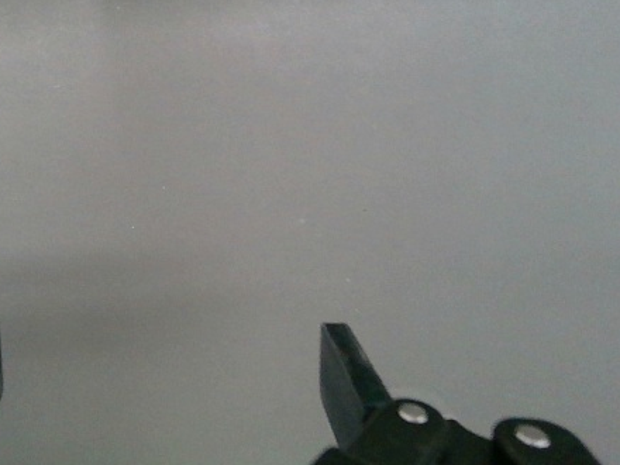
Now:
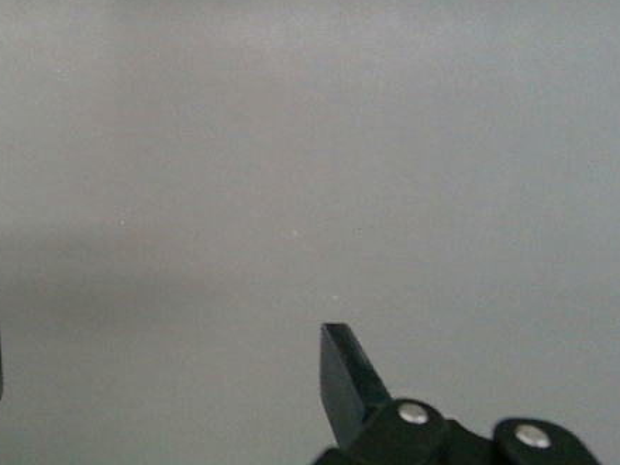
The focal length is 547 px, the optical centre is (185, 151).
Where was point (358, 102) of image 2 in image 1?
[350, 86]
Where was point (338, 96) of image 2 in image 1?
[330, 83]
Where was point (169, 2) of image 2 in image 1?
[156, 8]
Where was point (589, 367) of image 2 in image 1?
[607, 324]
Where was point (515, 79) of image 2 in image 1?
[501, 48]
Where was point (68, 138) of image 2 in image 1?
[72, 151]
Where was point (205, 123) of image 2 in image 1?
[203, 122]
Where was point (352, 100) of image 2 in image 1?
[344, 85]
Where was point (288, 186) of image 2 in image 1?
[290, 176]
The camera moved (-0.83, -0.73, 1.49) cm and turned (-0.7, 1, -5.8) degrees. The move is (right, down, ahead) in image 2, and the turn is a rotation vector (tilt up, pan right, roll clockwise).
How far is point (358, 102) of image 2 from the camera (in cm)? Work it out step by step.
Match in image 1: (350, 86)
Lens distortion: small
Corrected for the turn = (350, 86) rotated by (0.7, -1, 5.8) degrees = (346, 96)
Parallax in x = 346 - 358 = -12 px
Pixels from centre = 346 - 185 = 161 px
Depth = (focal length * move right - pixels from centre * move ahead) / parallax = (547 * (-0.83) - 161 * 1.49) / (-12) = (-454.01 - 239.89) / (-12) = -693.9 / (-12) = 57.8 cm
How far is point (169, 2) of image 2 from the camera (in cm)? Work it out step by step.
Match in image 1: (156, 8)
Lens distortion: small
Corrected for the turn = (156, 8) rotated by (0.7, -1, 5.8) degrees = (161, -2)
Parallax in x = 161 - 169 = -8 px, too small to triangulate
Estimated depth: about 57.6 cm
